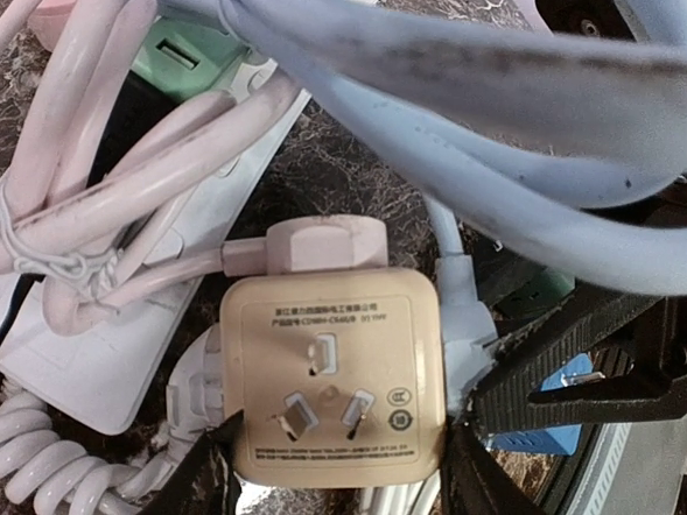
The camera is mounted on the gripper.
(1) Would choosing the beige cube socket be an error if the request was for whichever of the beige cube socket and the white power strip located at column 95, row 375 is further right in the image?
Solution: no
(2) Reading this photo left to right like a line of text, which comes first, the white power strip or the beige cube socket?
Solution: the white power strip
